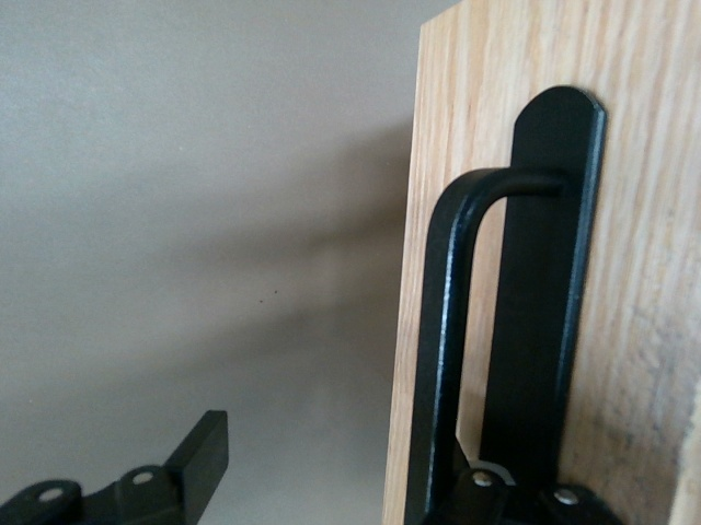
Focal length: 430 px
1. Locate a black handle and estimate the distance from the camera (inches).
(448, 350), 4.1 inches
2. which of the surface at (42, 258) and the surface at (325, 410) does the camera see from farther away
The surface at (325, 410).
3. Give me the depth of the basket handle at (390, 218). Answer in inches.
No basket handle visible.
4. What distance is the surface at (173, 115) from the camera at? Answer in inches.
Approximately 11.5 inches.
